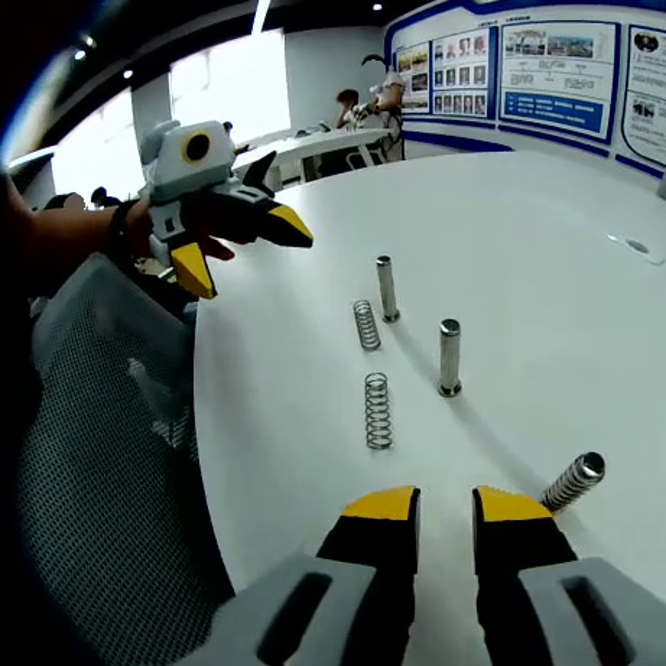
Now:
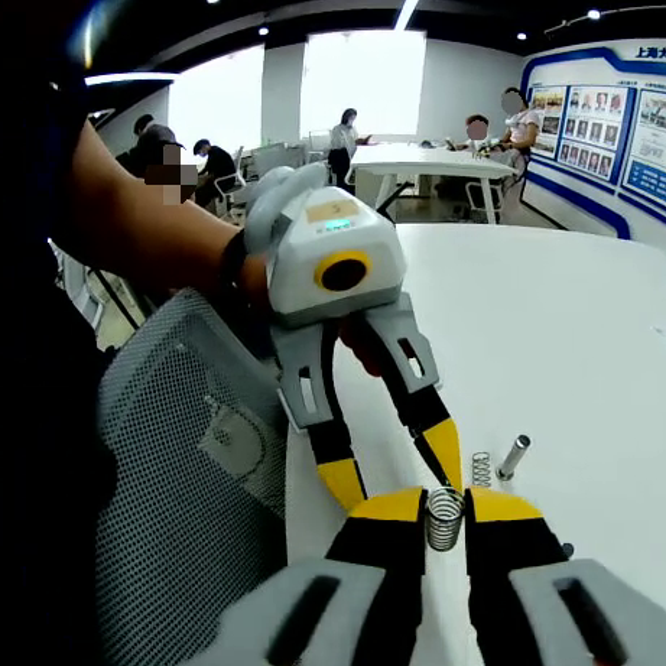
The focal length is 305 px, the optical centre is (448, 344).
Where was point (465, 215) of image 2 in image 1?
hidden
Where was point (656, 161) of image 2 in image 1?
[528, 86]
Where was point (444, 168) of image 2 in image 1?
[319, 146]
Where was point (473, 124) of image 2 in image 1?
[345, 103]
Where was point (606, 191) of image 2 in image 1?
[485, 127]
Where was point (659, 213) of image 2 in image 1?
[542, 132]
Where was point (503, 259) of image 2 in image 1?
[374, 185]
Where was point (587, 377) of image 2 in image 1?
[464, 235]
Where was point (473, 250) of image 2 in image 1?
[345, 187]
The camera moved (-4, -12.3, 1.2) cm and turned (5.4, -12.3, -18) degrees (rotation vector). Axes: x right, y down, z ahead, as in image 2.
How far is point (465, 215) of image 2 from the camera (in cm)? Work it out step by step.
In image 1: hidden, so can't triangulate
Depth ≈ 248.5 cm
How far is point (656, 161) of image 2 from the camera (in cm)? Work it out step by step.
In image 1: (528, 86)
Lens distortion: too large to triangulate
Depth ≈ 178.6 cm
